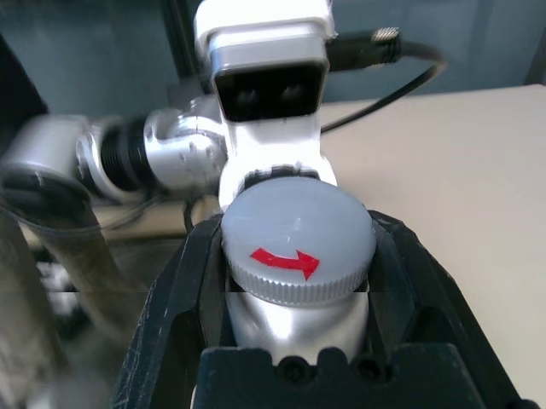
### Is the gap between the camera and point column 49, row 82 smaller than 440 mm?
nope

### depth from camera for point column 542, row 299
Give it in millimetres. Tell me briefly.
About 287 mm from the camera.

### Estimate the extra distance from the camera to point column 101, row 54 compared with point column 396, row 164. Give it in millimetres. Tell me briefly.
By about 499 mm.

### How far is point column 59, row 77 from where the picture was taken (millimetres)? Tell me briefly.
About 1035 mm from the camera.

